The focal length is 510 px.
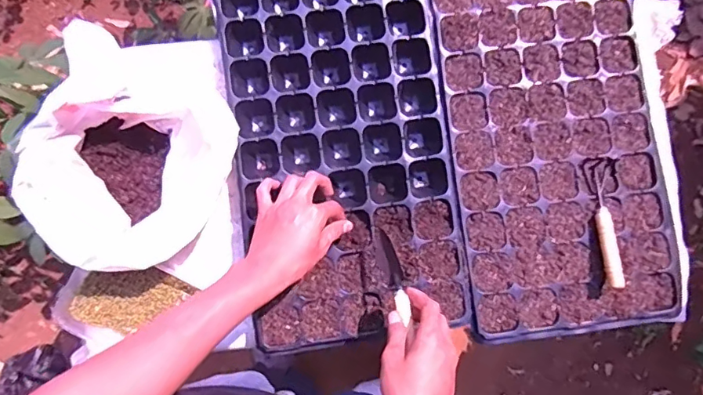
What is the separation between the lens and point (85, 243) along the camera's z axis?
1.905ft

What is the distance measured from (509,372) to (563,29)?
104.2cm

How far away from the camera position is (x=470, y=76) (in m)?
0.66

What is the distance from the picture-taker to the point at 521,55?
66.6cm

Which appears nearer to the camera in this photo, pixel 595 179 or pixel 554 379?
pixel 595 179

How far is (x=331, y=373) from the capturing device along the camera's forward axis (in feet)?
4.09

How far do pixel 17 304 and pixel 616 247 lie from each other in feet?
4.64

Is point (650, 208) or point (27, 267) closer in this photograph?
point (650, 208)

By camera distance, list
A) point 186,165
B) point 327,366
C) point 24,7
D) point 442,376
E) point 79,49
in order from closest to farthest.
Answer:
point 442,376 < point 186,165 < point 79,49 < point 327,366 < point 24,7

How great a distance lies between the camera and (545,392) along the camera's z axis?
1461 millimetres

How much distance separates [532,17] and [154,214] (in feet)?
1.79

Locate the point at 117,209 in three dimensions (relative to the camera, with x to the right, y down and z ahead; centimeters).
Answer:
(-28.2, 1.4, 61.9)

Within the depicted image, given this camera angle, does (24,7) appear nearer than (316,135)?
No

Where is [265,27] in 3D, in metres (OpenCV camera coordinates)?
(-0.111, -0.221, 0.652)

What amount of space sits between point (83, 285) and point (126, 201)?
0.12 m

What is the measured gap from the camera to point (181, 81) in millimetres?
689

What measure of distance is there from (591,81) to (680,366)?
1199mm

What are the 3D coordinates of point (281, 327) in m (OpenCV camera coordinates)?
(-0.086, 0.159, 0.644)

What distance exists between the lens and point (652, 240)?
66.7 cm

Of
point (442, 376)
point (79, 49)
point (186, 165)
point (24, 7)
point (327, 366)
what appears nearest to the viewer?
point (442, 376)

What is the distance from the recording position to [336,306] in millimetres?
648

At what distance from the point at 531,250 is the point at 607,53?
27.9 cm

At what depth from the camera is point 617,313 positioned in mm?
664
